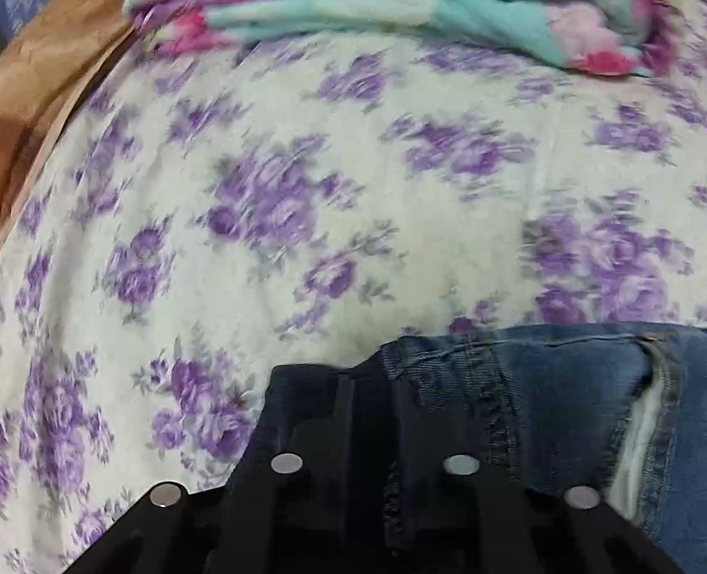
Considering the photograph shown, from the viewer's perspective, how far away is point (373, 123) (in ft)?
0.585

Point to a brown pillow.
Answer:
(17, 132)

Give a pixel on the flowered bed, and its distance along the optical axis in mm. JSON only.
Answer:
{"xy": [378, 209], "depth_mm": 155}

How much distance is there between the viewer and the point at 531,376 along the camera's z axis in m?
0.104

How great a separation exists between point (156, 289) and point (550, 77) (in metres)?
0.234

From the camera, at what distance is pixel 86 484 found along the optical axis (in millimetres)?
118

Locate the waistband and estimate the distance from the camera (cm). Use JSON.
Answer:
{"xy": [460, 379], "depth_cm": 10.9}

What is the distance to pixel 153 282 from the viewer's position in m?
0.156

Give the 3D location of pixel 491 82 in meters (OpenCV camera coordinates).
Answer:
(0.074, -0.113, 0.184)

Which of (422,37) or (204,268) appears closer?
(204,268)

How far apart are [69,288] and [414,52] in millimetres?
234

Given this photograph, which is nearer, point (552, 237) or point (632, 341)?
point (632, 341)

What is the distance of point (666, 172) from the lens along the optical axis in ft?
0.451

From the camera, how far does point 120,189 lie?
18.7 centimetres

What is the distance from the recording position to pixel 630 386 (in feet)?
0.304

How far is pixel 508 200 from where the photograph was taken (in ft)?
0.482

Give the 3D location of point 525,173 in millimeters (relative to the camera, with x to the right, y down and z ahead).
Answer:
(73, -50, 152)

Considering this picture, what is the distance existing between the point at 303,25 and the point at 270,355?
0.748ft

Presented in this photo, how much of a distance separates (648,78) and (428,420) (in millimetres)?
253

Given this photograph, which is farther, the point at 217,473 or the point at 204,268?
the point at 204,268
